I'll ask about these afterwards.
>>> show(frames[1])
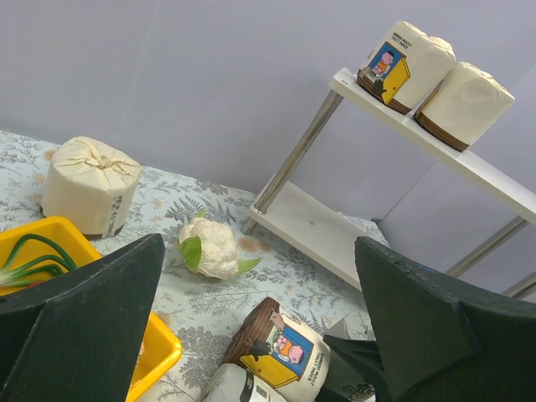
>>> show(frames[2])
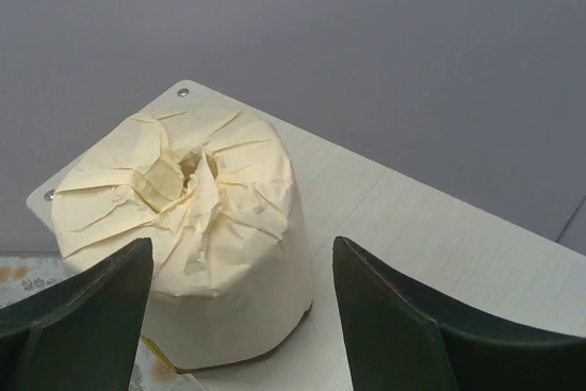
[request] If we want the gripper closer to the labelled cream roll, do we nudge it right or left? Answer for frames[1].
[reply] Left.
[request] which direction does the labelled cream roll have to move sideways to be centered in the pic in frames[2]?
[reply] Right.
